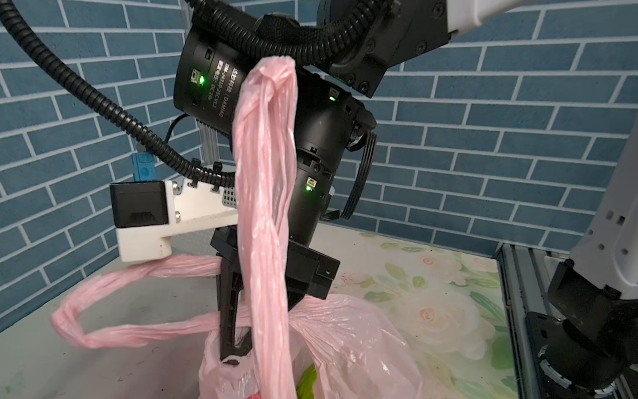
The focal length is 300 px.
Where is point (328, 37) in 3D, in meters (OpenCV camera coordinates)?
(0.003, -0.086, 0.193)

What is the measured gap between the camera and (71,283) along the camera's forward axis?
0.506m

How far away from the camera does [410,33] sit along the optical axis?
20.1 centimetres

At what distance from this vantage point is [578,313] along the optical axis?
366mm

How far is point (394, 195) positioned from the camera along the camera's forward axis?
29.20 inches

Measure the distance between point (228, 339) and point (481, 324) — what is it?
430 mm

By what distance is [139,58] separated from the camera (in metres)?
0.618

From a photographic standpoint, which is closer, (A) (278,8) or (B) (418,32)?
(B) (418,32)

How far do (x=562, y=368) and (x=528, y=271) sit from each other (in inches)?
9.57

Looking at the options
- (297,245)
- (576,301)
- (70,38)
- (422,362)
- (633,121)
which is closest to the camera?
(297,245)

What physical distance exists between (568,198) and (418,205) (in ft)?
0.820

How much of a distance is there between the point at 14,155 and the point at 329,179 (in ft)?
1.702

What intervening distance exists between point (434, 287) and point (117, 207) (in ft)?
1.717

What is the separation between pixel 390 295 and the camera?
0.526m

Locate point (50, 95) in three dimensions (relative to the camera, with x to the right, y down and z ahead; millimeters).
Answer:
(-437, -159, 464)

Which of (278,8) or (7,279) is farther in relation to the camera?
(278,8)

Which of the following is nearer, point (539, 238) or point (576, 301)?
point (576, 301)

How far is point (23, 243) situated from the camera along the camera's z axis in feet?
1.414

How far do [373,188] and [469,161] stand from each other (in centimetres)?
19.4

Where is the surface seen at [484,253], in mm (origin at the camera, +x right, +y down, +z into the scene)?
(357, 117, 720)

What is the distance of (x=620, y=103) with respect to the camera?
572 millimetres

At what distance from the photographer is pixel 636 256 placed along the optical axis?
12.59 inches

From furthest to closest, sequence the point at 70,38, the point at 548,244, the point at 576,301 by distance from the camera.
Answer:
the point at 548,244 > the point at 70,38 > the point at 576,301
